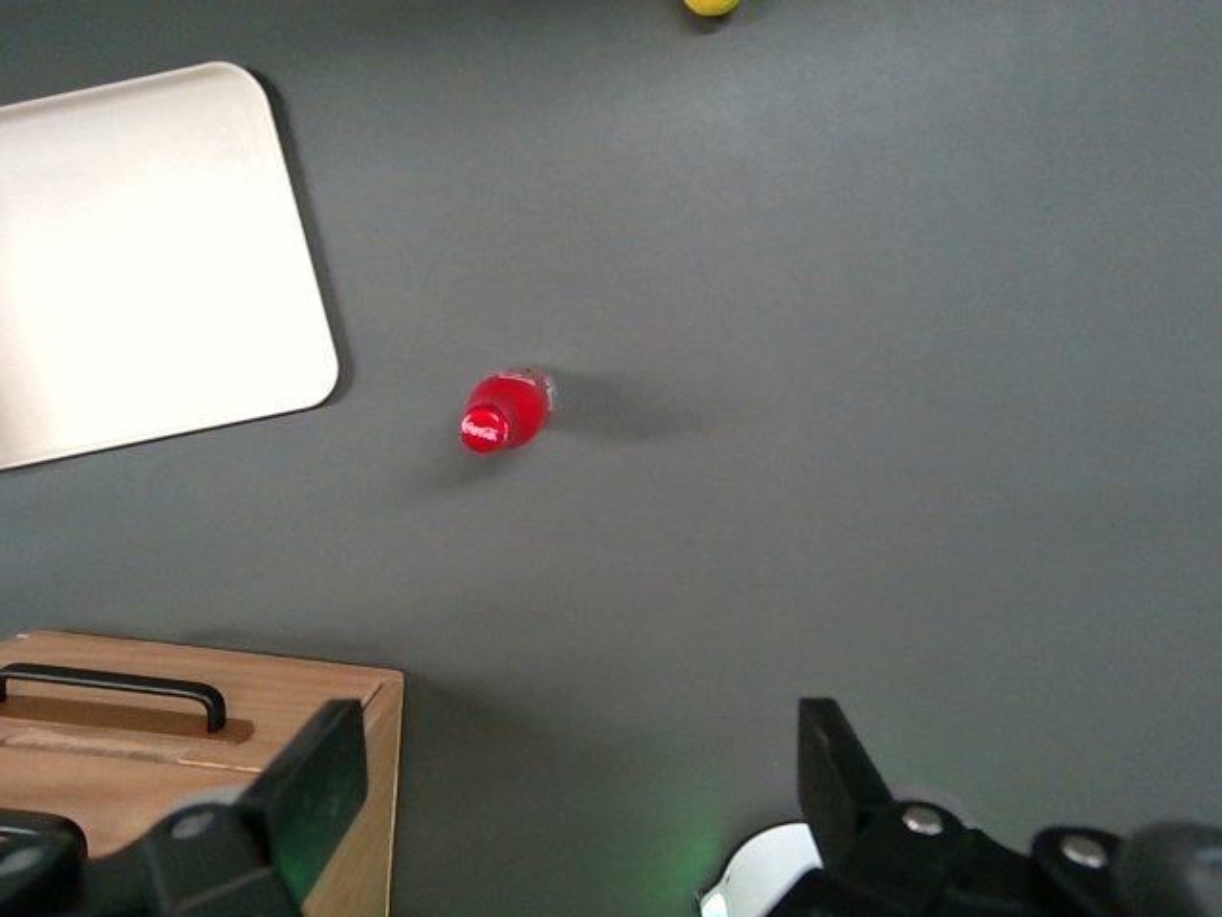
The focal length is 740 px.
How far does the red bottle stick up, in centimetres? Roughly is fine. Its top is 16 cm up.
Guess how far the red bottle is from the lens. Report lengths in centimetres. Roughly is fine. About 47 cm from the camera.
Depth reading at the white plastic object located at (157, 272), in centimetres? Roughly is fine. That's 58 cm.
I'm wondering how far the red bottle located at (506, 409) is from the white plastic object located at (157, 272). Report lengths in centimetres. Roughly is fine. roughly 34 cm
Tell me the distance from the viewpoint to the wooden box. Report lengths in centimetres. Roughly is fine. Looks like 47 cm.
